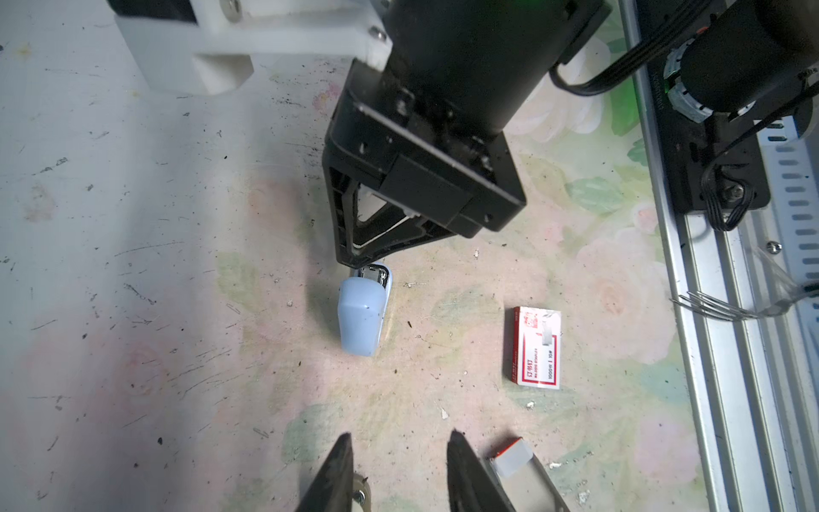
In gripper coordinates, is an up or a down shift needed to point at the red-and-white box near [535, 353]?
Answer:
down
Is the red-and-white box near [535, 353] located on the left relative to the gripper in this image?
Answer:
No.
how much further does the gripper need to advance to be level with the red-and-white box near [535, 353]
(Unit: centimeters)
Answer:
9.6
